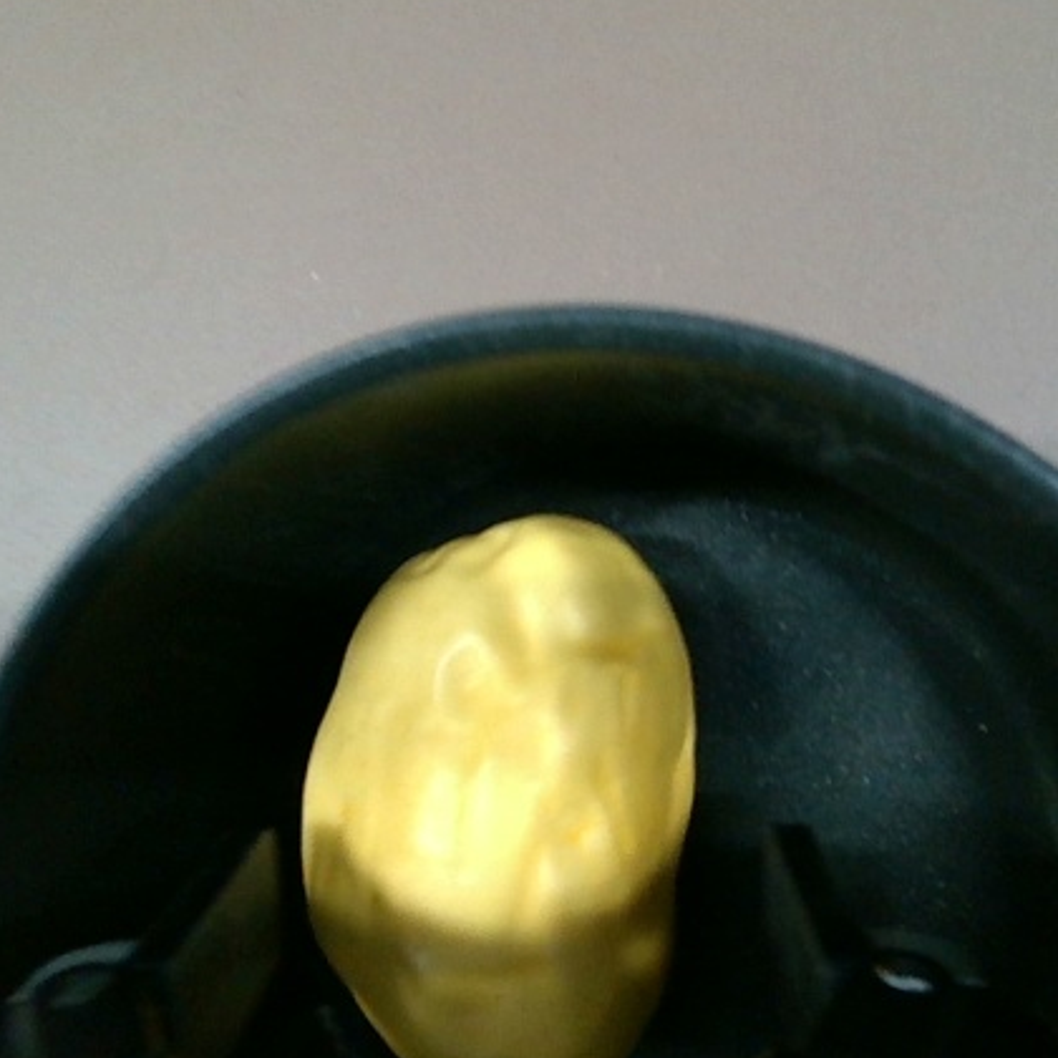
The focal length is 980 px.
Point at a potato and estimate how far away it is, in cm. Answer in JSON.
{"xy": [497, 779], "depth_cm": 14.9}
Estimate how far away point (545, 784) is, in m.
0.148
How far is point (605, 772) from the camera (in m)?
0.150
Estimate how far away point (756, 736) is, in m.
0.180
